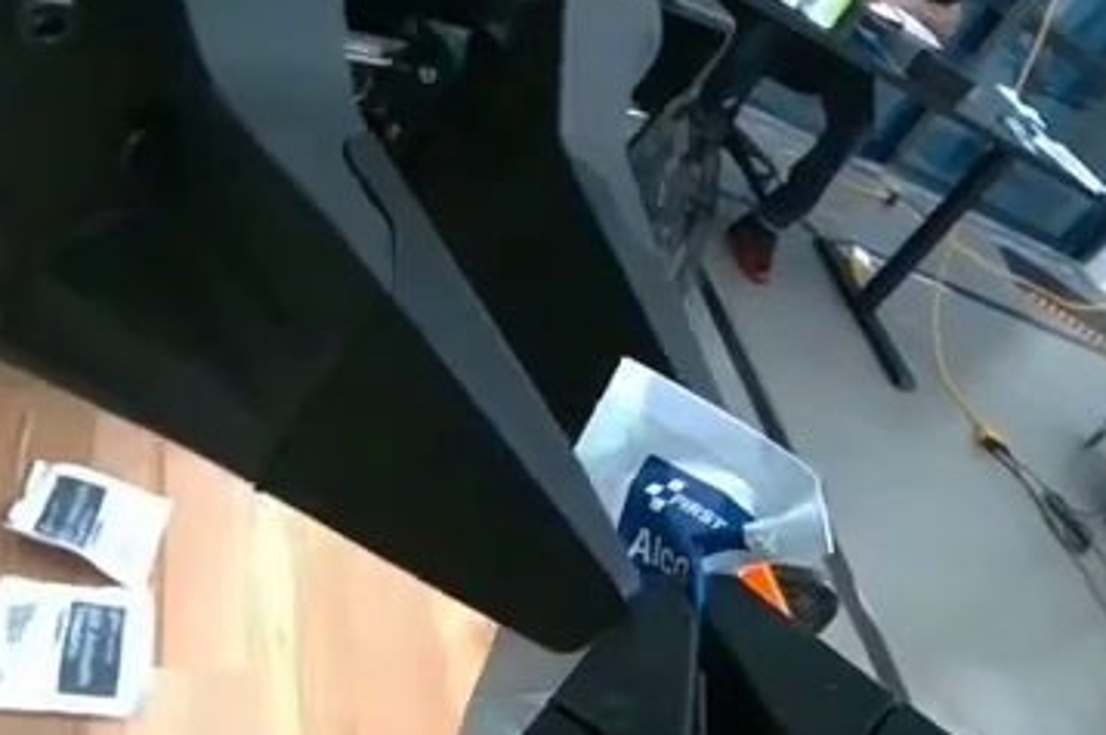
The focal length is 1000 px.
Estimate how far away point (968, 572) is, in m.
2.607
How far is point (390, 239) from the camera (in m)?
0.094
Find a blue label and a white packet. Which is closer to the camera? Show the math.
Blue label: at (684, 520), depth ~ 11.1 cm
White packet: at (84, 514), depth ~ 40.2 cm
Depths: 11.1 < 40.2
Closer to the camera: blue label
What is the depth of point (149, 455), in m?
0.441
